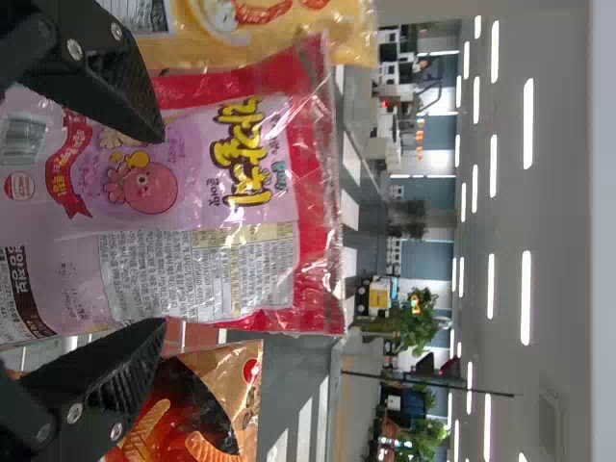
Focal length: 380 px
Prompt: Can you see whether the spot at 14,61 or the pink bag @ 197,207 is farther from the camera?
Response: The pink bag @ 197,207

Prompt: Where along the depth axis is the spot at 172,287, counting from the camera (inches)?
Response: 7.5 inches

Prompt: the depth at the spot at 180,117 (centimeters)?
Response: 20.2 centimeters

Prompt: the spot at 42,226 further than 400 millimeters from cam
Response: No

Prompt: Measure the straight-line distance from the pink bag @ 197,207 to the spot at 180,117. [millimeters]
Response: 51 millimeters

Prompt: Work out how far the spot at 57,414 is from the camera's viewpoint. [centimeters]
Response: 8.7 centimeters

